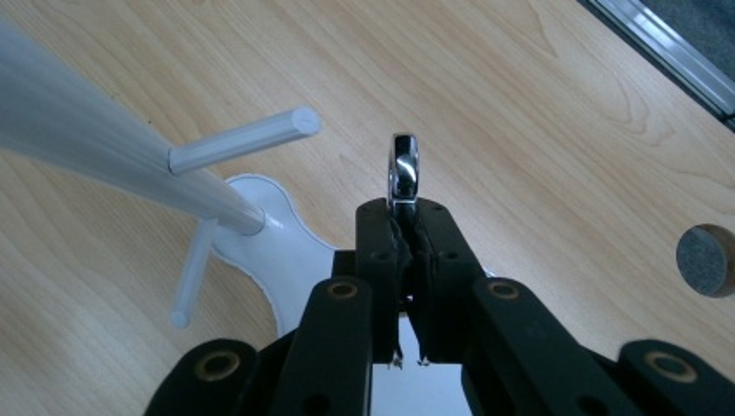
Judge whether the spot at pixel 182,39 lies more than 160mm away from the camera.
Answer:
yes
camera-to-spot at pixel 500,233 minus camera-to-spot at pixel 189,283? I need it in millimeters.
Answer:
about 112mm
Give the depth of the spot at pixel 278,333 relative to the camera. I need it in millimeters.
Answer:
about 223mm
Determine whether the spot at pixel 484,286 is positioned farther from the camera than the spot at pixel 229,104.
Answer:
no
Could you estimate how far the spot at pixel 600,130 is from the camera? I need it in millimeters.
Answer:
about 266mm
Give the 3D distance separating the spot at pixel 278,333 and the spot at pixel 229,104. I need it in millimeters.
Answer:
about 157mm
